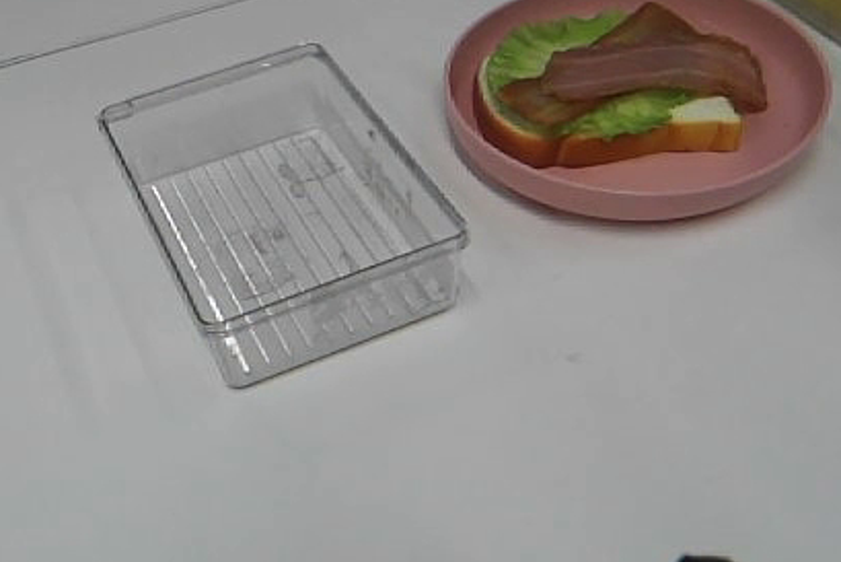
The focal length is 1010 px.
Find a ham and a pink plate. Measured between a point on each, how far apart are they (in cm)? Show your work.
Ham: pixel (654, 48), depth: about 56.8 cm
Pink plate: pixel (669, 186), depth: about 54.1 cm
Gap in the image plane: about 8.1 cm
Depth gap = 56.8 - 54.1 = 2.7 cm
Straight-line distance = sqrt(gap in the image plane^2 + depth gap^2) = sqrt(8.1^2 + 2.7^2) = 8.5 cm
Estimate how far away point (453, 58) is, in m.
0.598
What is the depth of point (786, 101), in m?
0.569
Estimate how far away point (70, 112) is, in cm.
64.0
